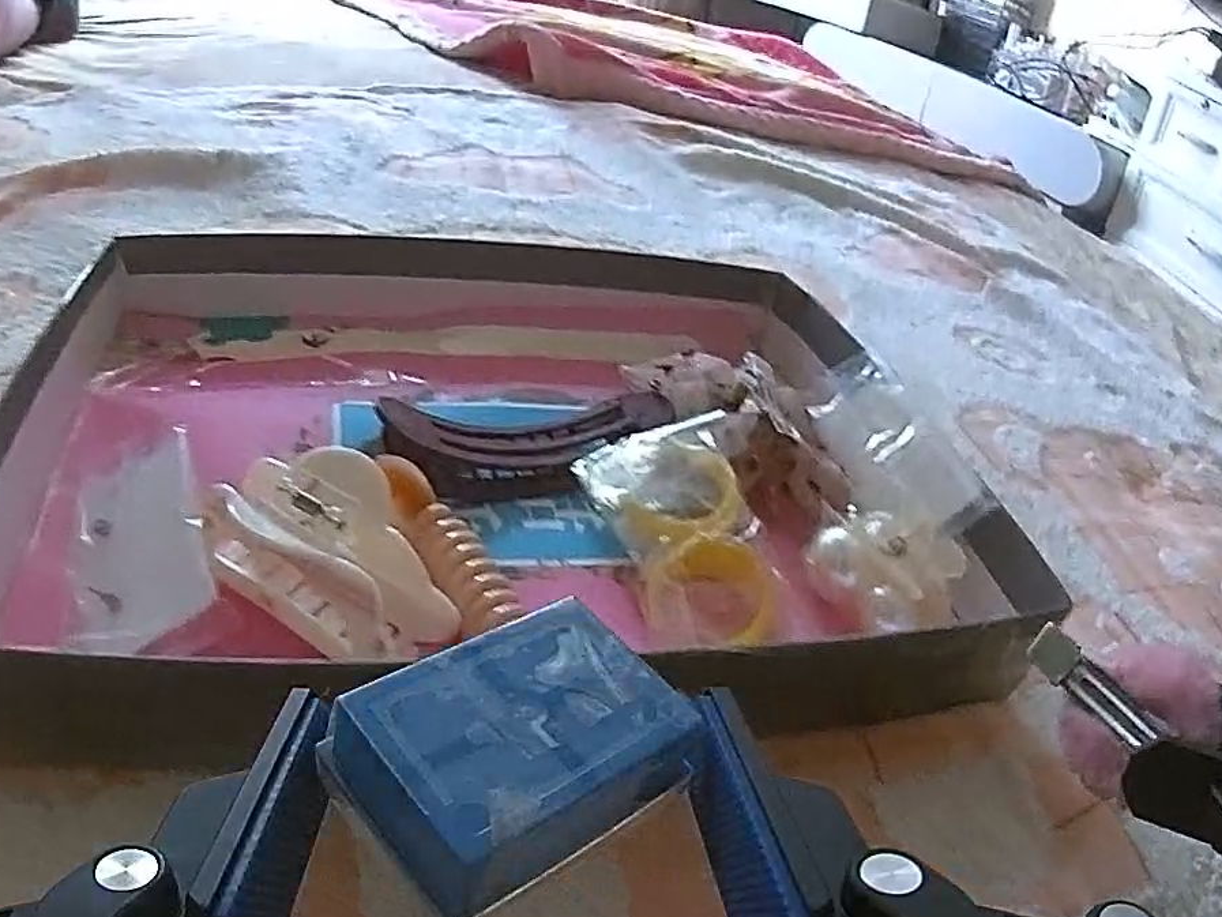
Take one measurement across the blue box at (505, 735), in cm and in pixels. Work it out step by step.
Physical size ~ 3.2 cm
Edges: (454, 648), (576, 856)
Apparent size = sqrt((576 - 454)**2 + (856 - 648)**2) = 241 px
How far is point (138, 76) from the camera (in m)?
0.711
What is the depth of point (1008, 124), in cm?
156.3
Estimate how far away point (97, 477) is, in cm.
24.5
